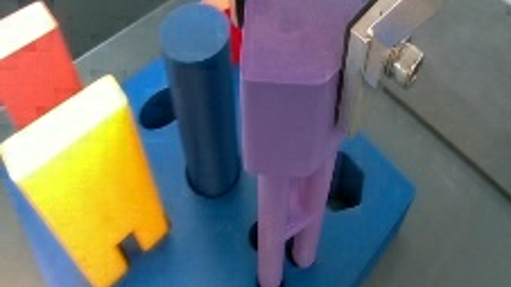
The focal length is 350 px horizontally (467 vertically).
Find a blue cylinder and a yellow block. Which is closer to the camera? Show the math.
Blue cylinder: pixel (193, 37), depth ≈ 19.8 cm
Yellow block: pixel (82, 166), depth ≈ 17.0 cm
Compare the depths: 17.0 < 19.8
Answer: yellow block
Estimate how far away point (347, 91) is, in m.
0.12
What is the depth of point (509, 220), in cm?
31.9
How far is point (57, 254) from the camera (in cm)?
23.6
